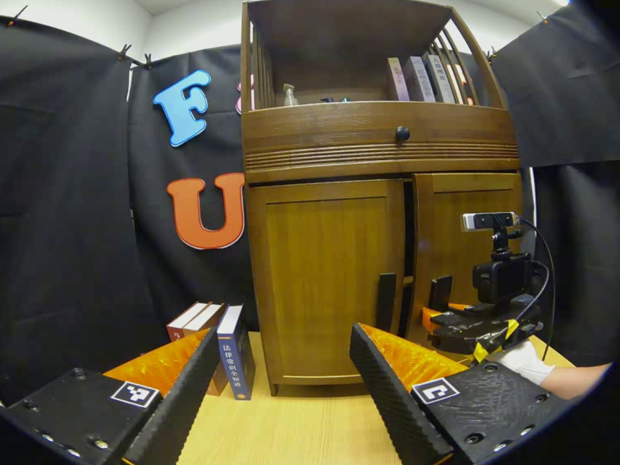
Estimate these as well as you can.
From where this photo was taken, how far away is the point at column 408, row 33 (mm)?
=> 533 mm
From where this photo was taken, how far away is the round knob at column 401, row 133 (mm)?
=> 411 mm
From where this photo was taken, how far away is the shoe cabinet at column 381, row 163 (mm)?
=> 432 mm
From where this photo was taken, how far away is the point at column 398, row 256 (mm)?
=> 458 mm
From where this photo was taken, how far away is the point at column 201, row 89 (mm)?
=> 830 mm
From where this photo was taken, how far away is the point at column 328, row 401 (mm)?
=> 528 mm
